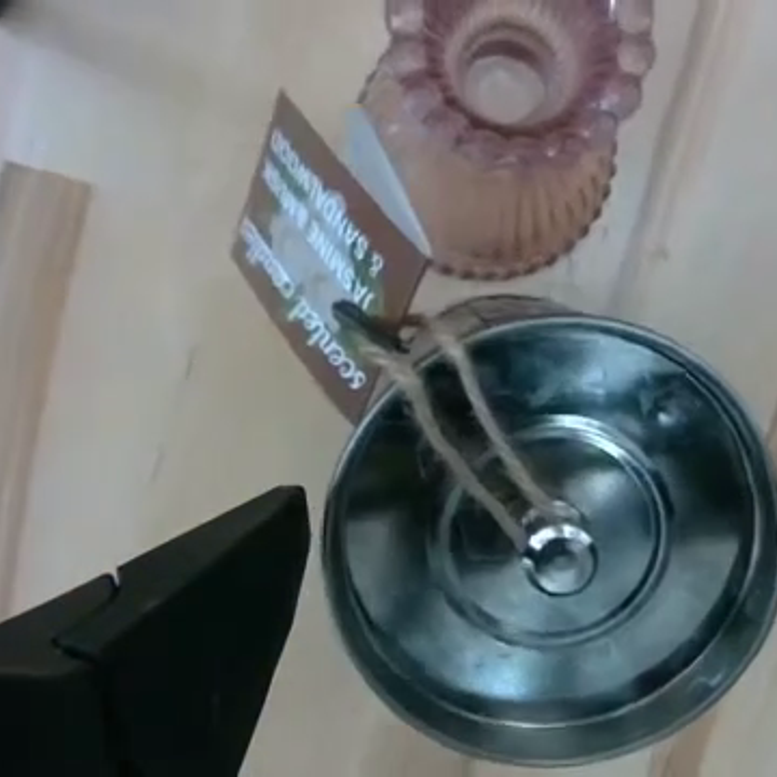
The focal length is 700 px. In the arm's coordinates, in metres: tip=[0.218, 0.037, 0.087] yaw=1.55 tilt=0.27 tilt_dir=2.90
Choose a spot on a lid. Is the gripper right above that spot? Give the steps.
Lid: pixel (553, 650)
Spot straight below the gripper: (549, 517)
Error right in the image ~ 0.000 m
Error up in the image ~ -0.021 m
Image right, in the arm's axes = (cos(yaw), sin(yaw)) = (cos(1.55), sin(1.55)) = (0.021, 1.000)
Image up, in the arm's axes = (-sin(yaw), cos(yaw)) = (-1.000, 0.021)
Move = error right * image right + error up * image up = 0.000 * (0.021, 1.000) + (-0.021) * (-1.000, 0.021) = (0.021, 0.000) m
New position = tip + move = (0.218, 0.037) + (0.021, 0.000) = (0.239, 0.037) m
Length of the move = sqrt(0.021**2 + 0.000**2) = 0.021 m
Lined up (within 0.02 m)? 0.021 >= 0.02, so no
